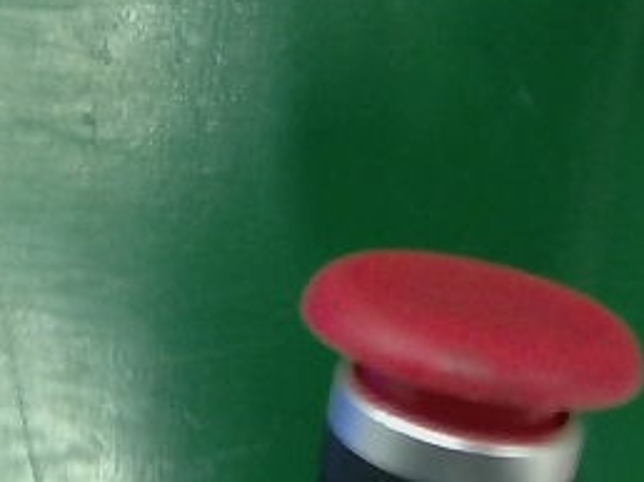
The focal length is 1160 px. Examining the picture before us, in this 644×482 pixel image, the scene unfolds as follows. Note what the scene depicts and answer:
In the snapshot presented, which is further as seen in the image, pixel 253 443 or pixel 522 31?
pixel 253 443

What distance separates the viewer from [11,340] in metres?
0.266

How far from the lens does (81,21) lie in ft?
0.812

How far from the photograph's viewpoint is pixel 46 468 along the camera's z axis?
274mm

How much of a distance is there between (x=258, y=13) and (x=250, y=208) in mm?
44

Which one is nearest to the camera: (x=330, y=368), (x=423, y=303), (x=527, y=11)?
(x=423, y=303)

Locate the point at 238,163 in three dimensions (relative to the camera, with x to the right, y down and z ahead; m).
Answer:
(-0.019, -0.017, 0.257)

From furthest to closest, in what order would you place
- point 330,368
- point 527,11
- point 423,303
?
point 330,368 > point 527,11 > point 423,303

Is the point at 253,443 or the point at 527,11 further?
the point at 253,443

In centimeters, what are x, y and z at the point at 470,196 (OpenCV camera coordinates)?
(3.3, -1.0, 25.9)

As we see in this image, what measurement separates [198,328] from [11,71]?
0.233 ft

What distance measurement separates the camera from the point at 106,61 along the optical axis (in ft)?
0.820

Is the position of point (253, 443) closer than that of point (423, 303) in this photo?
No

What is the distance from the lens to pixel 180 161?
10.10 inches

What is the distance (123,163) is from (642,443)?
136 millimetres

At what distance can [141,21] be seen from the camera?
24.8 cm

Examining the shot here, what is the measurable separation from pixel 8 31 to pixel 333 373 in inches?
4.15

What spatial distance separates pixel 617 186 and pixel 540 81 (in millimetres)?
30

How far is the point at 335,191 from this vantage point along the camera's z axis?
10.18 inches

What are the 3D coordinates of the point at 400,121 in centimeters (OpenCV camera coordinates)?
(1.7, -2.7, 25.5)

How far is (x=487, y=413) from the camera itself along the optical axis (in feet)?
0.465

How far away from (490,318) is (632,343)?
20 millimetres

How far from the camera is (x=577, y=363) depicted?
0.471ft
